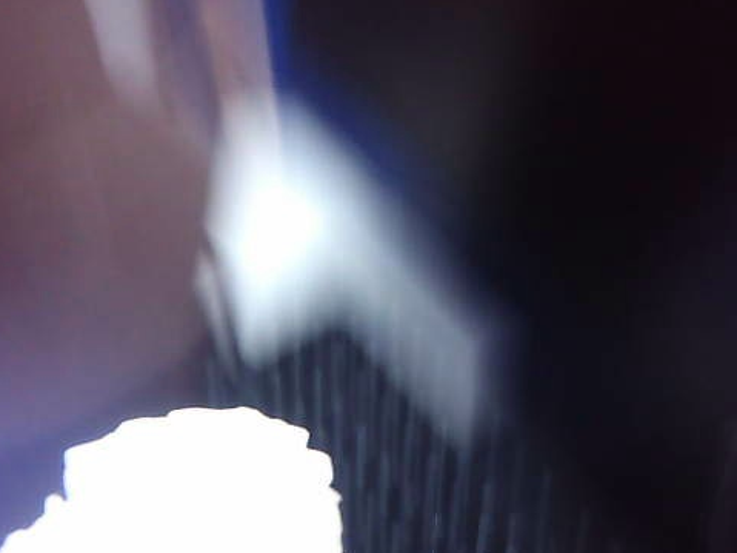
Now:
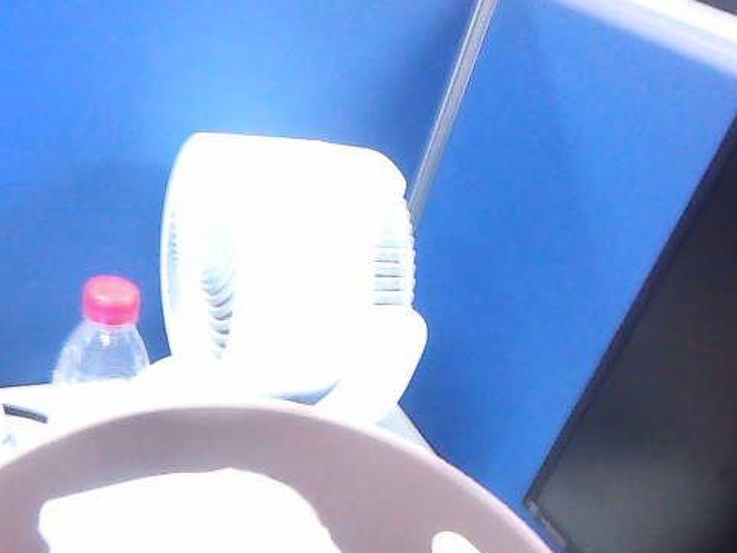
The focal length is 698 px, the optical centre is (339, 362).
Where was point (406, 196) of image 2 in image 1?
out of view
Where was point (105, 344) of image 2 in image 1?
out of view
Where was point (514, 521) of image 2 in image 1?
out of view
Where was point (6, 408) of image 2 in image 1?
out of view
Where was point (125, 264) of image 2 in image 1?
out of view
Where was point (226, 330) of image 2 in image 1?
out of view
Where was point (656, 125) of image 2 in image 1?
out of view
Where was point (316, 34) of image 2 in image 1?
out of view
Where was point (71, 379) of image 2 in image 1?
out of view
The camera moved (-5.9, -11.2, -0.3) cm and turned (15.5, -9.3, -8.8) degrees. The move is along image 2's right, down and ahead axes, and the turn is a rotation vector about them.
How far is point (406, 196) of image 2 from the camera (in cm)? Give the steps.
In image 1: out of view, so can't triangulate
Depth by eye ≈ 68.9 cm
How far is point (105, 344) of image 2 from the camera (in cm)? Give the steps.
In image 1: out of view, so can't triangulate
Depth by eye ≈ 44.0 cm
